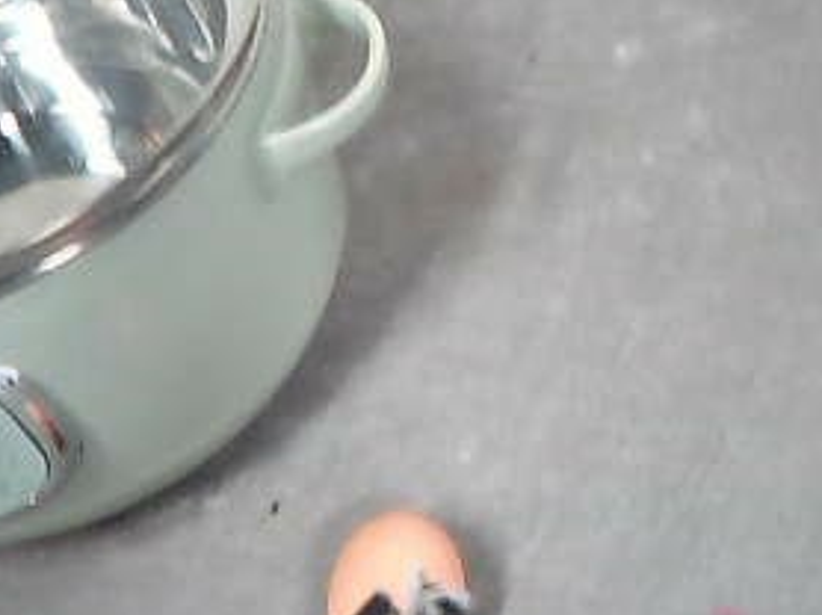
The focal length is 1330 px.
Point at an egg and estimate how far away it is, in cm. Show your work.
Pixel: (394, 548)
Opposite edges: (328, 583), (454, 541)
Apparent span = sqrt((454 - 328)^2 + (583 - 541)^2) = 133 px
Real span: about 4.1 cm
Distance from the camera = focal length * real span / apparent span = 1330 * 4.1 / 133 = 41.0 cm
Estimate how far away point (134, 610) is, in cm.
44.9
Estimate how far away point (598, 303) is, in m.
0.496
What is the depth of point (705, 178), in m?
0.523
